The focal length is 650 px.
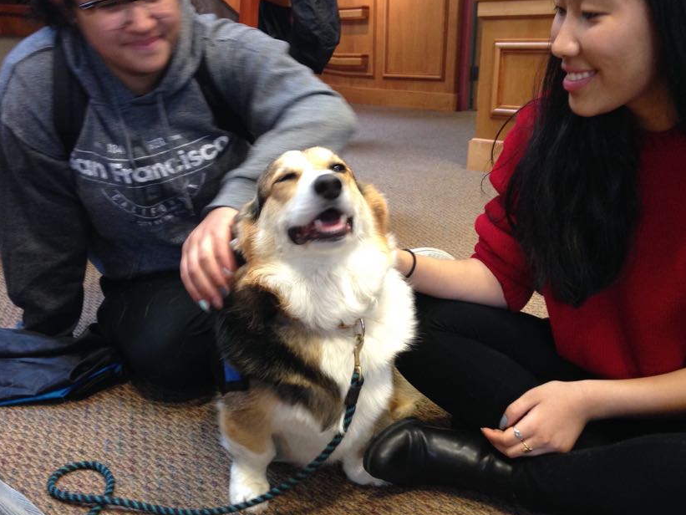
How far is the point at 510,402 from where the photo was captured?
1.02m

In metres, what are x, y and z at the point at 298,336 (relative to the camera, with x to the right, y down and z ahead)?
(-0.07, 0.12, 1.00)

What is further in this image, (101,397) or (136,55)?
(101,397)

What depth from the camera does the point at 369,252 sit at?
1.03 metres

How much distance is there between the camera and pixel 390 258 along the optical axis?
1.06 meters

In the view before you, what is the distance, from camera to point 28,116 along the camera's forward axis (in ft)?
3.96

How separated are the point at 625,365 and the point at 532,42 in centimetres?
219

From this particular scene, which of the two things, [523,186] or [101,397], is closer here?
[523,186]

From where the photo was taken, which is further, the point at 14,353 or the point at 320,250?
the point at 14,353

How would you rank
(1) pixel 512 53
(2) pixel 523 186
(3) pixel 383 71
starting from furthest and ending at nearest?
(3) pixel 383 71 > (1) pixel 512 53 > (2) pixel 523 186

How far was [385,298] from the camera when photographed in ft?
3.51

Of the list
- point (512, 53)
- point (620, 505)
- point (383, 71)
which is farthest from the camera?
point (383, 71)

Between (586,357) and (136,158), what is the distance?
883mm

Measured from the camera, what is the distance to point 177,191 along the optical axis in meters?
1.27

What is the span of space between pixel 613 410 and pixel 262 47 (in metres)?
0.87

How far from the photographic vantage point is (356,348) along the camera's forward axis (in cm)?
100

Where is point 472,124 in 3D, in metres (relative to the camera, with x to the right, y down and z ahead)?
(0.90, -0.93, 4.52)

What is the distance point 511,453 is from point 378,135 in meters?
3.32

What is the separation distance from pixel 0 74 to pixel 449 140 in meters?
3.03

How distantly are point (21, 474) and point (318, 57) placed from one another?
1.60m

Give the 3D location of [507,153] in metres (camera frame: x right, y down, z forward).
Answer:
(0.29, -0.18, 1.15)

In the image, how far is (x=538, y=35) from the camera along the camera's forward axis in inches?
112

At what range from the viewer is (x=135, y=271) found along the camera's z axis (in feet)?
4.57
